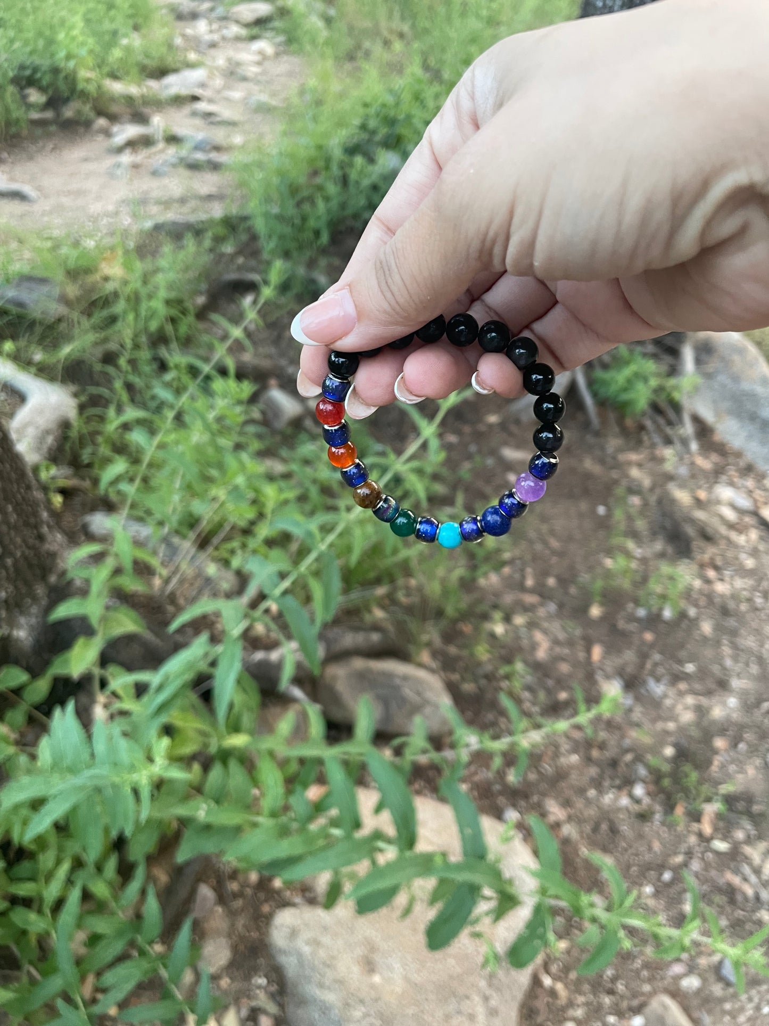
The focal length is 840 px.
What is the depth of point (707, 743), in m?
1.00
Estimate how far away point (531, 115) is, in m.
0.44
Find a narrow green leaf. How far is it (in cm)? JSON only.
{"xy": [395, 798], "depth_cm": 56.1}
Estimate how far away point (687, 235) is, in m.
0.46
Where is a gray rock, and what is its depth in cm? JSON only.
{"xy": [385, 694], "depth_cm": 92.2}
